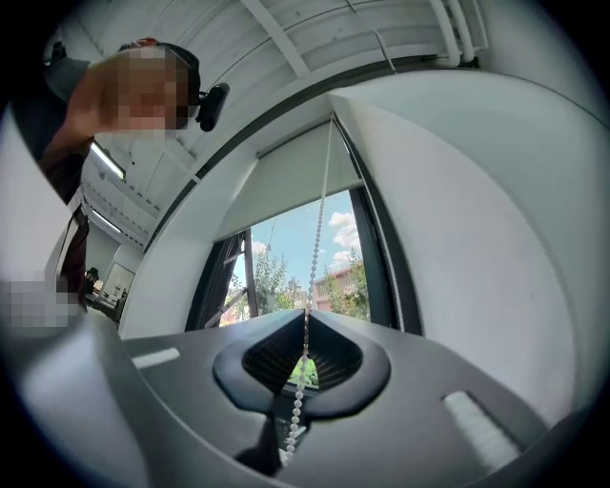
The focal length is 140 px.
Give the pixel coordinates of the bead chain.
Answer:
[315,256]

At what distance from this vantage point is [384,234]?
28.2 cm

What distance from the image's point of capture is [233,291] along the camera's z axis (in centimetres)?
68.2

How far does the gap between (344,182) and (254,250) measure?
2.019 feet

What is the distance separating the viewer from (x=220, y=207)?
737 millimetres

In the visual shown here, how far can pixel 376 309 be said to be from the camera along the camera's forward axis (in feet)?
0.83

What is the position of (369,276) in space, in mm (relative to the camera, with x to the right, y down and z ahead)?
(128, 76, 295)

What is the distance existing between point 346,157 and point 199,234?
29.30 inches

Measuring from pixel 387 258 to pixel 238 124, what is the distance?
1.52 meters

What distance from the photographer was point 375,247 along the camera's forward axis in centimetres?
32.1

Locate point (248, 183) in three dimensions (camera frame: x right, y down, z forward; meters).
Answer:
(-0.417, -0.395, 0.892)

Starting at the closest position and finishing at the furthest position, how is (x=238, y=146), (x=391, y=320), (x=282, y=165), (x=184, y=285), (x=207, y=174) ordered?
(x=391, y=320) → (x=184, y=285) → (x=282, y=165) → (x=238, y=146) → (x=207, y=174)

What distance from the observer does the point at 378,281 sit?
0.916ft

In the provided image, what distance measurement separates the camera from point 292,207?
0.51m

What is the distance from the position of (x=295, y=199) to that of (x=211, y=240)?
19.33 inches

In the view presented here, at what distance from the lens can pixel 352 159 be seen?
495 mm

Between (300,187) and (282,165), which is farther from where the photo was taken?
(282,165)

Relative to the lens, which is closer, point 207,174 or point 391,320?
point 391,320
